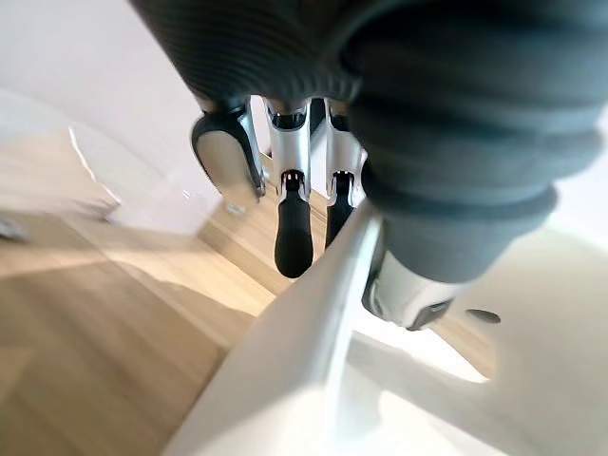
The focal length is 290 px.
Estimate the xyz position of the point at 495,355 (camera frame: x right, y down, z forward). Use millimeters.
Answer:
(107, 71, 170)

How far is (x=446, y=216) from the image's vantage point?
0.192ft

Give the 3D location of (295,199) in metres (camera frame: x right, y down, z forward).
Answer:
(-0.008, -0.018, 0.135)

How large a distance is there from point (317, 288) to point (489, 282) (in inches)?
4.35

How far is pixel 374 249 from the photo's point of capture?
0.072 m

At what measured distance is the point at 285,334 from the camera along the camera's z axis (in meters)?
0.072

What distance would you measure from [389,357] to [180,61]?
141 millimetres

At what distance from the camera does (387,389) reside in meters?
0.126

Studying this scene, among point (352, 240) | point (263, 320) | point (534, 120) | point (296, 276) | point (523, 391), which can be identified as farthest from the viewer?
point (523, 391)

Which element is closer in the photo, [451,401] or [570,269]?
[570,269]

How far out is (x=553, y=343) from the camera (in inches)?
5.95

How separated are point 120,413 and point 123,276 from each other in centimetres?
4.5

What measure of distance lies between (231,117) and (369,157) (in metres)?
0.054

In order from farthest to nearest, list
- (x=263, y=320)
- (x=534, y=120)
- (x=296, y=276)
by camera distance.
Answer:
(x=296, y=276) → (x=263, y=320) → (x=534, y=120)

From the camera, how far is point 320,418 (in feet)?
0.155

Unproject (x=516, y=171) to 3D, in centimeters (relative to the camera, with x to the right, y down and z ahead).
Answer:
(3.6, -1.1, 5.1)

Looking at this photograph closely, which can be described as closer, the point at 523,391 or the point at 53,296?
the point at 53,296

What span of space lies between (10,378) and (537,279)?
0.170 metres

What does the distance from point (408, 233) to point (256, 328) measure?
62 mm

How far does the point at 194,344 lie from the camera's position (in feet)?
0.265

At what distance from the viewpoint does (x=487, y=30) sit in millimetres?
37

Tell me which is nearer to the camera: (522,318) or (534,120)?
(534,120)

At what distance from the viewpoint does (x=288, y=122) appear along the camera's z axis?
0.373 ft
